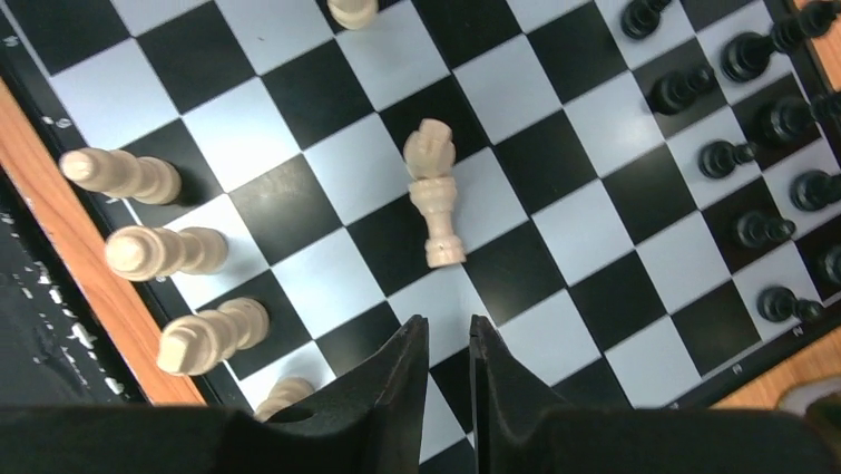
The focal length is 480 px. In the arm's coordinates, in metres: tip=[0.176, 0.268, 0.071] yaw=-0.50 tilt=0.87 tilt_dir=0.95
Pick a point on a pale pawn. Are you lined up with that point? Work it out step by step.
Pale pawn: pixel (106, 172)
Spot straight below the gripper: (440, 315)
Error right in the image ≈ -0.098 m
Error up in the image ≈ 0.047 m
Image right, in the arm's axes = (cos(yaw), sin(yaw)) = (cos(-0.50), sin(-0.50)) = (0.878, -0.479)
Image up, in the arm's axes = (-sin(yaw), cos(yaw)) = (0.479, 0.878)
Move = error right × image right + error up × image up = -0.098 × (0.878, -0.479) + 0.047 × (0.479, 0.878) = (-0.064, 0.088) m
Goal = tip + move = (0.176, 0.268) + (-0.064, 0.088) = (0.112, 0.356) m
Distance to move = √((-0.064)² + 0.088²) = 0.109 m
Lined up (within 0.02 m)? 0.109 ≥ 0.02, so no
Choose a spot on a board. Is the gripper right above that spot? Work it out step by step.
Board: pixel (224, 86)
Spot straight below the gripper: (440, 315)
Error right in the image ≈ -0.078 m
Error up in the image ≈ 0.085 m
Image right, in the arm's axes = (cos(yaw), sin(yaw)) = (cos(-0.50), sin(-0.50)) = (0.878, -0.479)
Image up, in the arm's axes = (-sin(yaw), cos(yaw)) = (0.479, 0.878)
Move = error right × image right + error up × image up = -0.078 × (0.878, -0.479) + 0.085 × (0.479, 0.878) = (-0.028, 0.112) m
Goal = tip + move = (0.176, 0.268) + (-0.028, 0.112) = (0.148, 0.380) m
Distance to move = √((-0.028)² + 0.112²) = 0.115 m
Lined up (within 0.02 m)? 0.115 ≥ 0.02, so no
